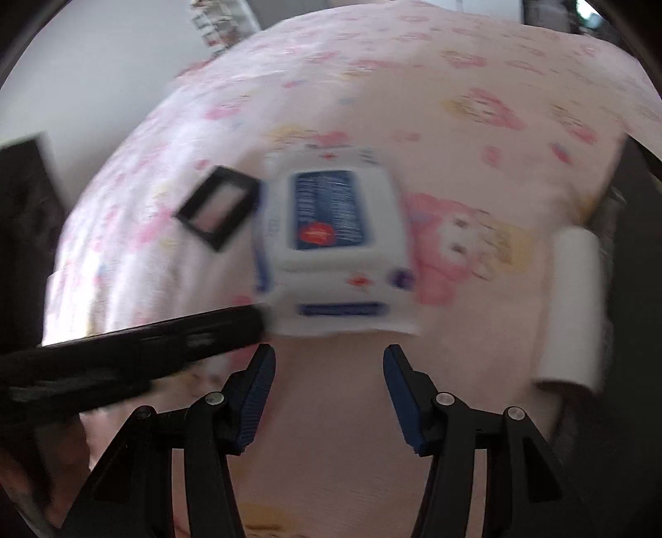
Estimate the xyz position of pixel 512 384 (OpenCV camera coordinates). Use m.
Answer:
(0.104, 0.057, 0.107)

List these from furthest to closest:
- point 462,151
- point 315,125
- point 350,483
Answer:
point 315,125 > point 462,151 > point 350,483

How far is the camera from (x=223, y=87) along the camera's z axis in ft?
1.28

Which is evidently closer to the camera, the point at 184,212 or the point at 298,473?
the point at 298,473

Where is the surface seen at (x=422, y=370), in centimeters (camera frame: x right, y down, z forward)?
(5.1, 4.6, 12.5)

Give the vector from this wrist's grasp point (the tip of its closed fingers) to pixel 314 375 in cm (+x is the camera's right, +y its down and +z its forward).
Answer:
(-0.9, 1.6, 1.1)

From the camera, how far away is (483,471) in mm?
92

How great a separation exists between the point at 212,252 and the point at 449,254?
179 millimetres

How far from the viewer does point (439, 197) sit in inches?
6.48

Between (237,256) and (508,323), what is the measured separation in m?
0.19

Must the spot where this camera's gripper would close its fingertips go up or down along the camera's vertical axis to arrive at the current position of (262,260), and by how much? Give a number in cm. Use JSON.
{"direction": "up", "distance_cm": 5.1}

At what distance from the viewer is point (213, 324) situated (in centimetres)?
10.4

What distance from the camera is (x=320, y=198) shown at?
162 millimetres

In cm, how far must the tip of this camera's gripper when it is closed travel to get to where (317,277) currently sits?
4.2

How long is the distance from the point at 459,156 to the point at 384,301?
147mm

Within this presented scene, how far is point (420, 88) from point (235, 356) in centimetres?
33.5

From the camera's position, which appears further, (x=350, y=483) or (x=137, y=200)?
(x=137, y=200)

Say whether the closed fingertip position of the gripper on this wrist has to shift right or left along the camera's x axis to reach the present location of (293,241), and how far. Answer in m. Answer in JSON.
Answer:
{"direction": "left", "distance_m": 0.021}

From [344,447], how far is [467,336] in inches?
3.61

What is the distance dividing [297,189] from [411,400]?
0.15 m

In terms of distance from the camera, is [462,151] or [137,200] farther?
[137,200]

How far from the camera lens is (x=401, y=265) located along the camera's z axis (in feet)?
0.46

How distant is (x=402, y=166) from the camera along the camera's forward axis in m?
0.18

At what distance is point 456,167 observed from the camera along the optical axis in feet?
0.56

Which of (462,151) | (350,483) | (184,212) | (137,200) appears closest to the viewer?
(350,483)

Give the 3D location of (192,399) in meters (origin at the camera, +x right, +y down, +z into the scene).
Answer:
(-0.096, 0.082, 0.150)

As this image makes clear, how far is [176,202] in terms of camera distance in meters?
0.23
